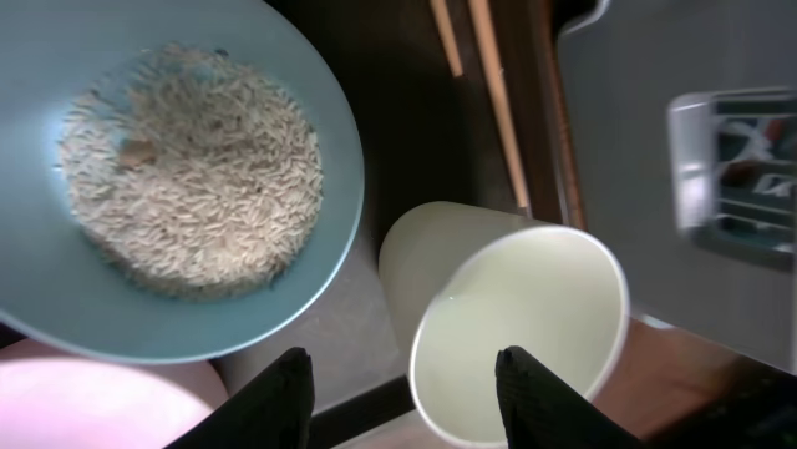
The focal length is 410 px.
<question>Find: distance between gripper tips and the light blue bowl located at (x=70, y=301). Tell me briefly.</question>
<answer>About 0.114 metres straight-line.</answer>
